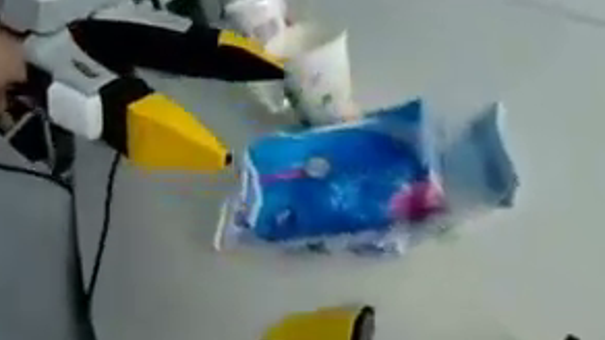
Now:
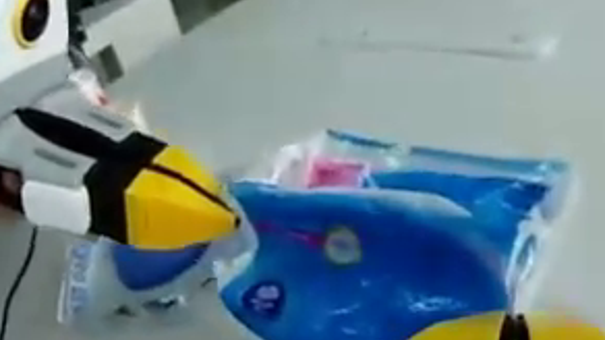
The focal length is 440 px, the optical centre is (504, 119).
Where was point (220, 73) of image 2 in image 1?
[395, 14]
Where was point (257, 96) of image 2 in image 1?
[448, 44]
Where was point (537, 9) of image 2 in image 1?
out of view
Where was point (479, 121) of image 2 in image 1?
out of view
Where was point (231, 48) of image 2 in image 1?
out of view
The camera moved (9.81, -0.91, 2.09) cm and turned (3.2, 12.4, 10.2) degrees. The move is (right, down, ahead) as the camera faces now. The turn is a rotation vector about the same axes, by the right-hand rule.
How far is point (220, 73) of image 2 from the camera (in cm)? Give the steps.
Same point in image 1: (395, 14)
Lens distortion: too large to triangulate
Estimated depth ≈ 49.4 cm
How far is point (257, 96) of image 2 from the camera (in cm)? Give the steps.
Same point in image 1: (448, 44)
Lens distortion: too large to triangulate
Estimated depth ≈ 42.3 cm
